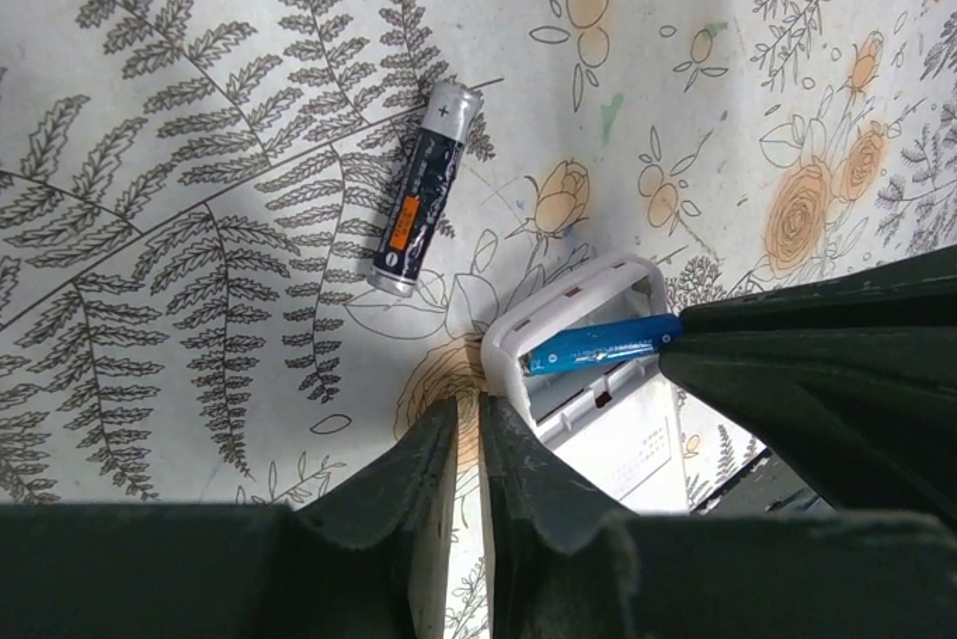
1. how long the dark battery at (452,108) in real life
4.1 centimeters
2. Estimate the camera's range to the cloth at (146,347).
10.7 centimeters
3. the dark battery at (452,108) vs the slim blue cylindrical battery at (584,347), which is further away
the slim blue cylindrical battery
